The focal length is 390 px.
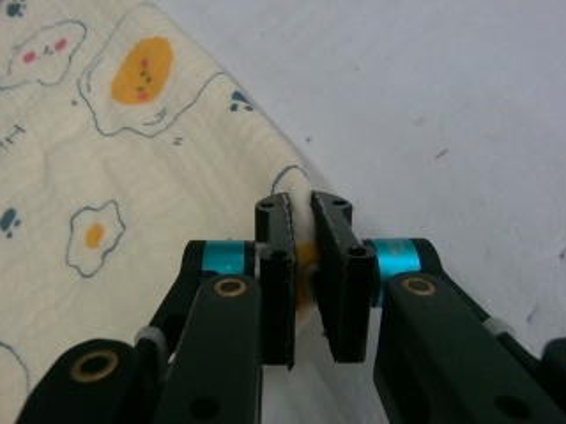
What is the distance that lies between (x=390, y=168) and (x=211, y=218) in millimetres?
59

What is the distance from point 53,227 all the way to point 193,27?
0.115 meters

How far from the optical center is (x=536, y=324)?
97 millimetres

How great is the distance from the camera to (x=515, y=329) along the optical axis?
0.319 ft

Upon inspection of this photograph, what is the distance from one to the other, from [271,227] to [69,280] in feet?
0.310

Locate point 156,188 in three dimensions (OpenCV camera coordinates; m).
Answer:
(-0.048, -0.009, 0.144)

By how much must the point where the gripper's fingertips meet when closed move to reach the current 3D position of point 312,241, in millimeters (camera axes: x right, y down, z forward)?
(5, 1, -15)

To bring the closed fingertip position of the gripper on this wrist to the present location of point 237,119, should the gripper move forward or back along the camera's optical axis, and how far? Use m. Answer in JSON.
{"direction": "forward", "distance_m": 0.019}

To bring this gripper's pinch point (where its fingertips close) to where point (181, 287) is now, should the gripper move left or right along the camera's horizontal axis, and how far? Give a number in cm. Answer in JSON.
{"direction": "left", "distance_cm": 2.2}

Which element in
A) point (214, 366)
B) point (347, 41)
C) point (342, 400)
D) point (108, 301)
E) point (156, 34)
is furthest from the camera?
point (156, 34)

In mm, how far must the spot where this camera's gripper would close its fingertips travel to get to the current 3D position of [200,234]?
27

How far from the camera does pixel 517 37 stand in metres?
0.135

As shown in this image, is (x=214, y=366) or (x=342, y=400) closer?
(x=214, y=366)

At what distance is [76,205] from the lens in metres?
0.151

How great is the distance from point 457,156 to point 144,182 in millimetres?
111

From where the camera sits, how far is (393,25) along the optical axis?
0.152 meters

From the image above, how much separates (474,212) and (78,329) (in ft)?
0.404

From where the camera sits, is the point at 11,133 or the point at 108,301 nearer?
the point at 108,301

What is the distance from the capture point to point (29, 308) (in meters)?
0.137

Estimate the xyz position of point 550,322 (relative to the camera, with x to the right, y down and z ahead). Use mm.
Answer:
(64, 27, 96)

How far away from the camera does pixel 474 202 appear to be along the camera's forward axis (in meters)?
0.114

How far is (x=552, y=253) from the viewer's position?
103mm

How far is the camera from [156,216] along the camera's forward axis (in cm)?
13.4

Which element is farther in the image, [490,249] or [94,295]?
[94,295]

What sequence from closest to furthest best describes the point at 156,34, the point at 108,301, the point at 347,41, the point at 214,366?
1. the point at 214,366
2. the point at 108,301
3. the point at 347,41
4. the point at 156,34

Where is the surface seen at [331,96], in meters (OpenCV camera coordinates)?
(0.018, -0.043, 0.144)

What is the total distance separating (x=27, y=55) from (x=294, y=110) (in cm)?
17.5
